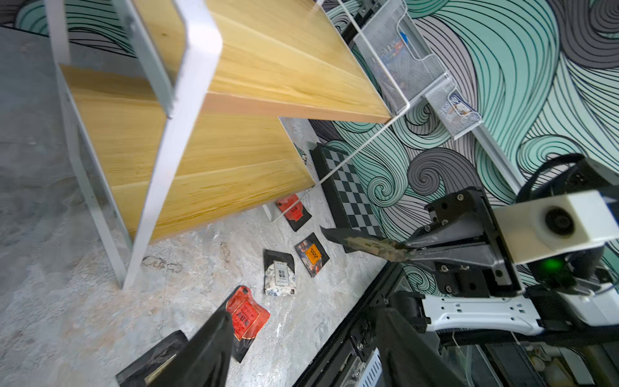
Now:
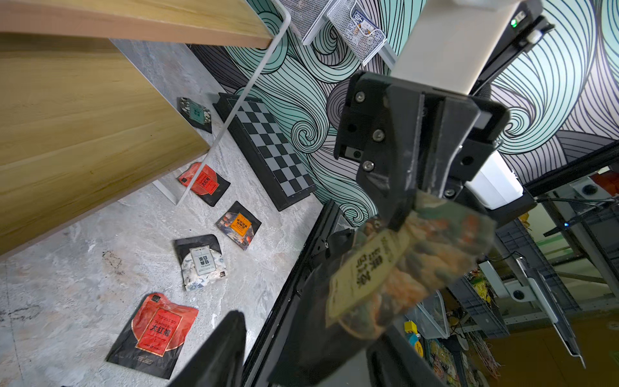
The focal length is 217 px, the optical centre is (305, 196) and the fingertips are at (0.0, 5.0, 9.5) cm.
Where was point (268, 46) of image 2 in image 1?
[385, 123]
